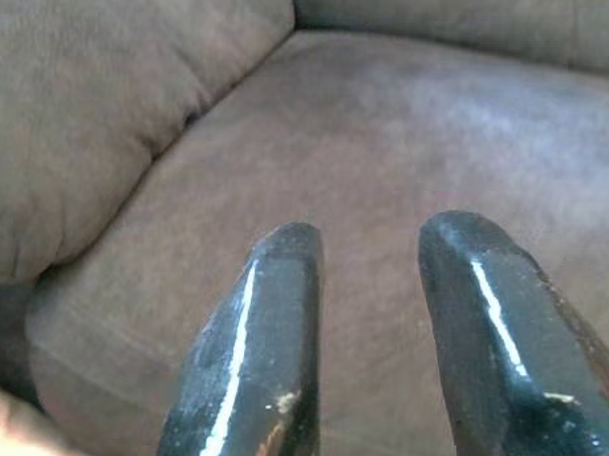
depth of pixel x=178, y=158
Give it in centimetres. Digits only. 41.3
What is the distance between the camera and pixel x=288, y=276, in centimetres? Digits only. 6.9
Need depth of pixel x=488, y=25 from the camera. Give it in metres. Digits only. 0.625
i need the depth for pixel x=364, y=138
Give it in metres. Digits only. 0.427
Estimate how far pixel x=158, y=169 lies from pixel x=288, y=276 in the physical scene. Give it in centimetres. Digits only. 35.6
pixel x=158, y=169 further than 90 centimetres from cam no
